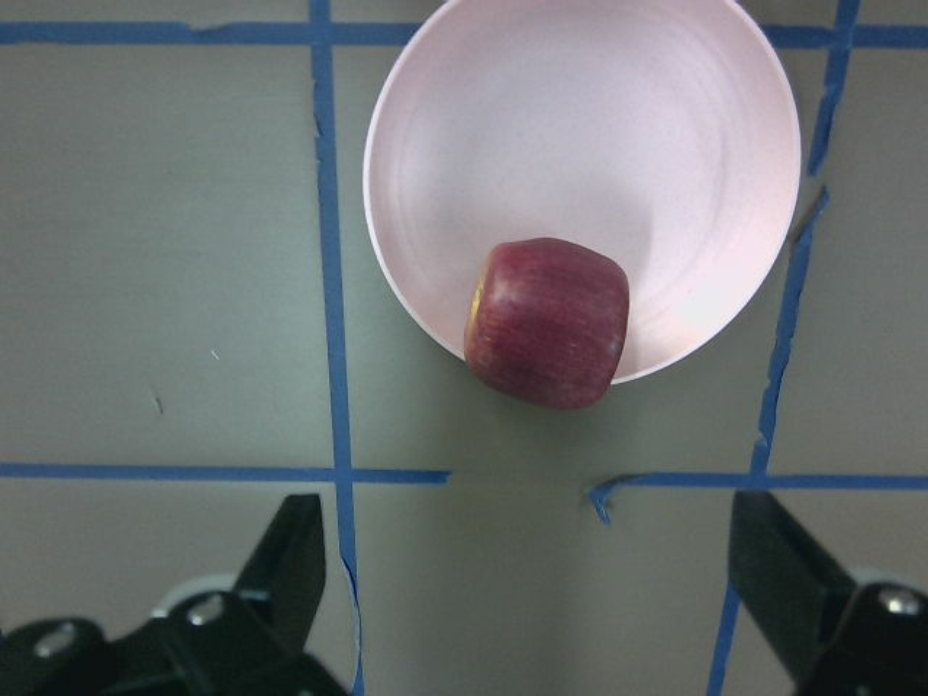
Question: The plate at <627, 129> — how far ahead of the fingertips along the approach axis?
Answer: 18.6 centimetres.

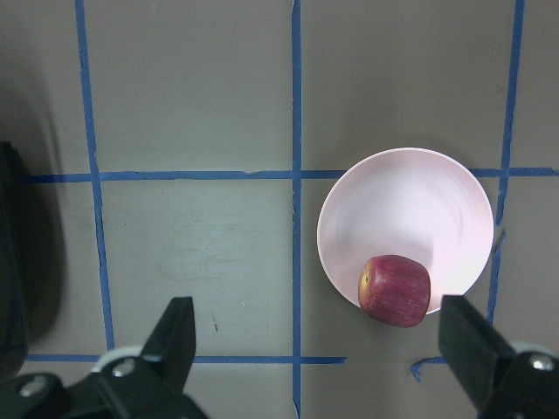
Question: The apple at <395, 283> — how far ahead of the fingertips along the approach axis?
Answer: 25.0 centimetres.

